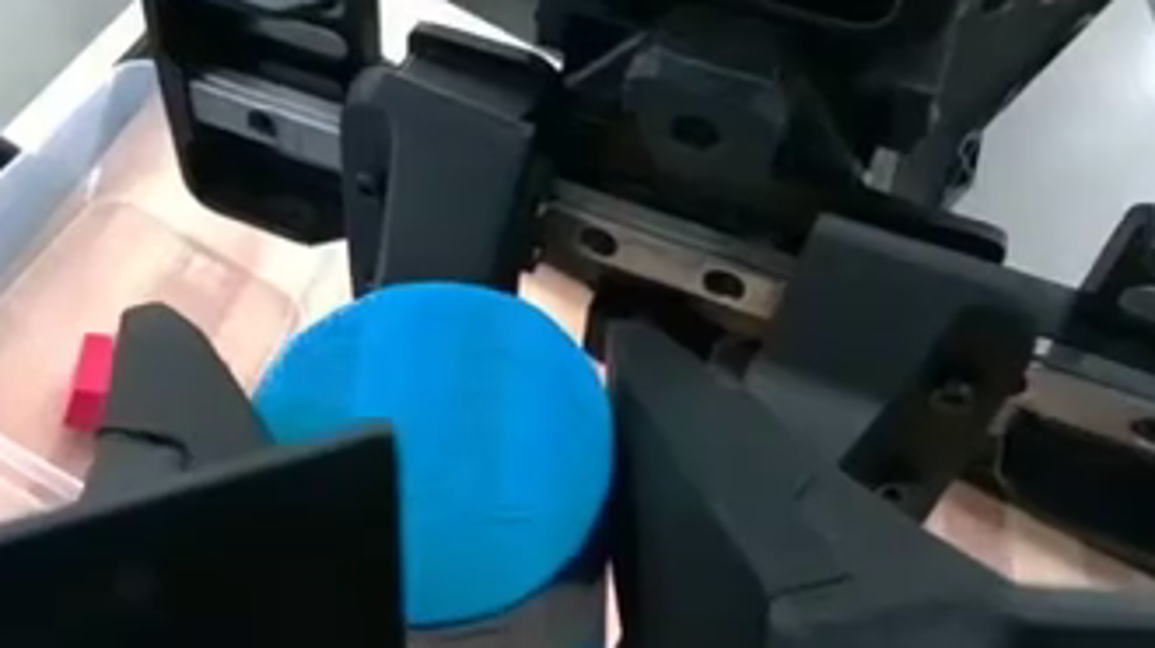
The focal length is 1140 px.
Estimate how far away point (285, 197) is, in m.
0.228
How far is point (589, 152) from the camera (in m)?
0.192
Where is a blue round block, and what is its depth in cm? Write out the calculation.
Position in the image: (442, 359)
Opposite edges: (360, 299), (559, 575)
Apparent size = √((559 − 360)² + (575 − 299)²) = 340 px
True size ≈ 2.8 cm
Distance from the camera = focal length × true size / apparent size = 1140 × 2.8 / 340 = 9.4 cm
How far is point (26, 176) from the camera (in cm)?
49.9
